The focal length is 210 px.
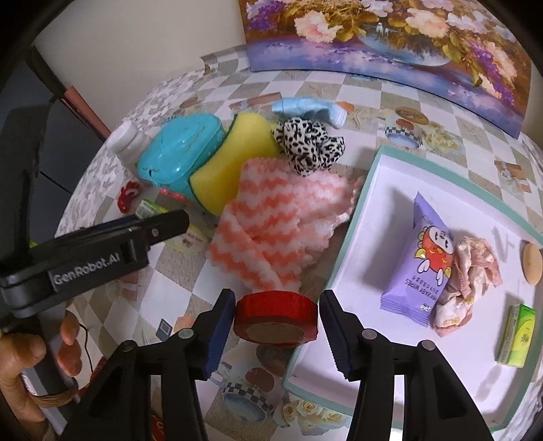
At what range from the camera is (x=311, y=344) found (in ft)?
0.504

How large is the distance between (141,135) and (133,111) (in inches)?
19.09

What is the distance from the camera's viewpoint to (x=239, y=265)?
0.151 m

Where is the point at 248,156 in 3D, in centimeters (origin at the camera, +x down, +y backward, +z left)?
(-6.9, -16.5, 2.2)

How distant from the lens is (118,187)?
0.310 meters

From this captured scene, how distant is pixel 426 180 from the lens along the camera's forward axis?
0.170m

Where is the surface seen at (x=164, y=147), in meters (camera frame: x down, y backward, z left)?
(-0.085, -0.159, 0.102)

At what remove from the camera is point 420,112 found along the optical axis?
210mm

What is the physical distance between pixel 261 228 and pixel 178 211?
6.7 cm

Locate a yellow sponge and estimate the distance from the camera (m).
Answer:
[234,162], 0.156 m

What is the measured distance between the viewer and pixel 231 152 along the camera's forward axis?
6.23 inches

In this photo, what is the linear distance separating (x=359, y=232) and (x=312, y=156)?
0.257 feet

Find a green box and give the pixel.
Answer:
[517, 336]

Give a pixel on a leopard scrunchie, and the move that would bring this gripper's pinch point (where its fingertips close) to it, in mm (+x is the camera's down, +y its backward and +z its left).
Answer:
(311, 145), offset (-114, -30, -29)

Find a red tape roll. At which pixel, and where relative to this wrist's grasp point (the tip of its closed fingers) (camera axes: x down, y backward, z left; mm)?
[276,319], offset (4, 28, 1)

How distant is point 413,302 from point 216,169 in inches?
7.15

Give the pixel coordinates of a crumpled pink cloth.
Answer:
[465, 281]

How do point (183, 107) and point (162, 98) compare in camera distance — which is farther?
point (162, 98)

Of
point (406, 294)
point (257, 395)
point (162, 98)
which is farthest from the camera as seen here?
point (162, 98)

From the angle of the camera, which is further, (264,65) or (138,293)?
(264,65)

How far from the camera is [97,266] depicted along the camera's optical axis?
0.212ft

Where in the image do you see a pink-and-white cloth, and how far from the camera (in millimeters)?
[272,230], 170 millimeters

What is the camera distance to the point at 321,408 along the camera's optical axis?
0.431ft
